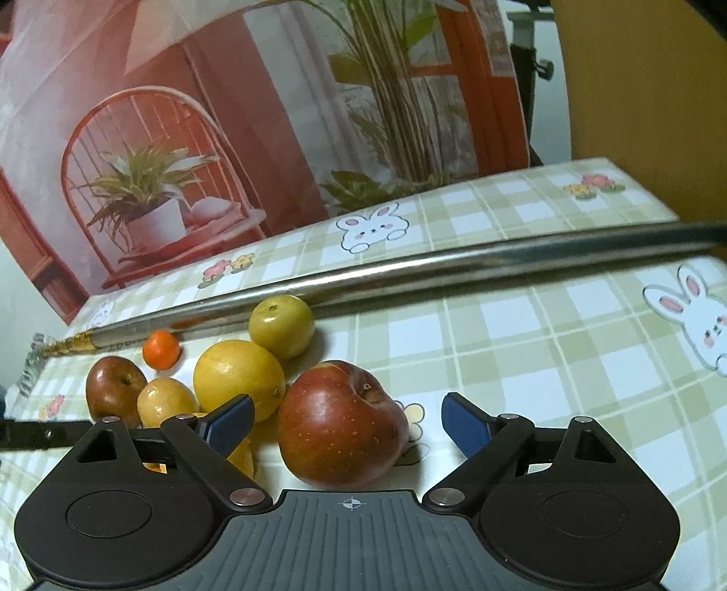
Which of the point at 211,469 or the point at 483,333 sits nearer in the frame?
the point at 211,469

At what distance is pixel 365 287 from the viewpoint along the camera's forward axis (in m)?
0.247

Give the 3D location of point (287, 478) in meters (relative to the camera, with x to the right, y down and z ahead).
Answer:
(-0.036, 0.093, 0.181)

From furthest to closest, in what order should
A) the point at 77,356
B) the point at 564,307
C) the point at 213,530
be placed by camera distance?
the point at 77,356
the point at 564,307
the point at 213,530

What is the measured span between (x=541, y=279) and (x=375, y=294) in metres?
0.125

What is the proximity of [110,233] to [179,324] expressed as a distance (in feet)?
1.603

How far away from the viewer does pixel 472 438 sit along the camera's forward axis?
0.348 ft

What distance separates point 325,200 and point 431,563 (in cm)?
60.1

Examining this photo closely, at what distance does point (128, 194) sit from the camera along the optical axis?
1.756 ft

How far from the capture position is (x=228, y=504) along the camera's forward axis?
55mm

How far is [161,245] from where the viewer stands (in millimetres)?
626

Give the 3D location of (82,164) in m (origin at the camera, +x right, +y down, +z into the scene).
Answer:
(-0.532, -0.306, 0.470)

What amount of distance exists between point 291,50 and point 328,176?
234 mm

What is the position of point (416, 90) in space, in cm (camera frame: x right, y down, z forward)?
(10.5, -35.5, 44.0)

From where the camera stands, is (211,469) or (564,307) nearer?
(211,469)

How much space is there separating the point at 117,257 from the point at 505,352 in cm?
78.1

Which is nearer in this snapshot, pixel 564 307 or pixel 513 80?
pixel 564 307

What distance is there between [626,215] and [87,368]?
64.7 cm

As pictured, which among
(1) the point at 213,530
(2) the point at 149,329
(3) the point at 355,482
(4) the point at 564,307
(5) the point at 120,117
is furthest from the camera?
(5) the point at 120,117

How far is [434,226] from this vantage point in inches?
12.32

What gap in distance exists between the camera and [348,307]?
0.876 feet

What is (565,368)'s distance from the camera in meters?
0.168

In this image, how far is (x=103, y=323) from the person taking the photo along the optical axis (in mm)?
432
